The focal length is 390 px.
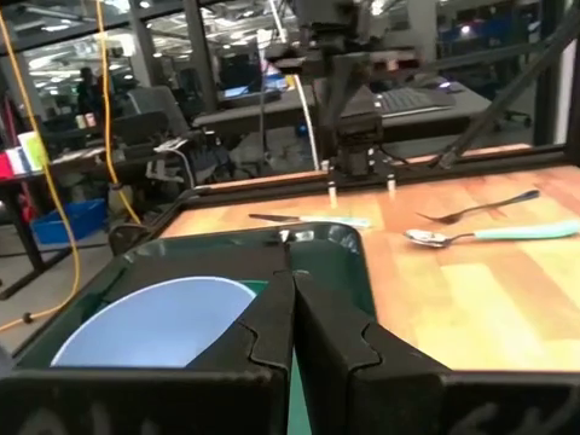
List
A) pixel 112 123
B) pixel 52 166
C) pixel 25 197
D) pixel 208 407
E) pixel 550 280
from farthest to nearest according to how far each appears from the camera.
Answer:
pixel 25 197 → pixel 112 123 → pixel 52 166 → pixel 550 280 → pixel 208 407

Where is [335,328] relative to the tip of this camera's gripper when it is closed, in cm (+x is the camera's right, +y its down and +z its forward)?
(0.7, 0.0, -3.9)

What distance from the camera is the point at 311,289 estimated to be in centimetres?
8.9

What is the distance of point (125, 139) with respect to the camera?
2.530 meters

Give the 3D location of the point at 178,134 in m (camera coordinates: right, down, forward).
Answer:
(-0.831, -0.613, 2.839)

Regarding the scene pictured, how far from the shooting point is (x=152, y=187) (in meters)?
3.242

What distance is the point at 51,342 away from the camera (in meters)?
0.400

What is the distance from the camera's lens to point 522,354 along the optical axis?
1.062 ft

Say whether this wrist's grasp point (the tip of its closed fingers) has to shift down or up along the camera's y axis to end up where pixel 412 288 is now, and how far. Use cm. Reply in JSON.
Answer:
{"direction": "down", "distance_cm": 5.7}

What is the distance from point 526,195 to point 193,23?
99.4cm

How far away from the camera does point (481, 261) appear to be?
47.1 cm

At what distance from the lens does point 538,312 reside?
14.62 inches

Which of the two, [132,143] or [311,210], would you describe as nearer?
[311,210]

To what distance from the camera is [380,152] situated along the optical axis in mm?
815

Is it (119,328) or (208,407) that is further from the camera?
(119,328)

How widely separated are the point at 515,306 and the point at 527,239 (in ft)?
0.510

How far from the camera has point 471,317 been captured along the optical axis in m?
0.378

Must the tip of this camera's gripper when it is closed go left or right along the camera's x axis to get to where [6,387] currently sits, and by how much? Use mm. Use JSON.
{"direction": "left", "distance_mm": 26}

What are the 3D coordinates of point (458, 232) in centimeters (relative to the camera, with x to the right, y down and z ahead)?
(22.8, 2.1, 55.3)

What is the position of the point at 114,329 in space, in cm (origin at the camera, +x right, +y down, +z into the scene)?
(-14.2, 9.0, 30.3)

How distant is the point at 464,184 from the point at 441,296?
1.251 ft

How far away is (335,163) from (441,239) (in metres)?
0.412

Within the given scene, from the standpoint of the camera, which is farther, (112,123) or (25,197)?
(25,197)

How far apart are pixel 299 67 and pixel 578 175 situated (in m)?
0.540

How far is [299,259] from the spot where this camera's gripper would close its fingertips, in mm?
418

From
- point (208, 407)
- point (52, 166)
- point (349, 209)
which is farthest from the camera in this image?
point (52, 166)

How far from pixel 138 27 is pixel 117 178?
5.582 feet
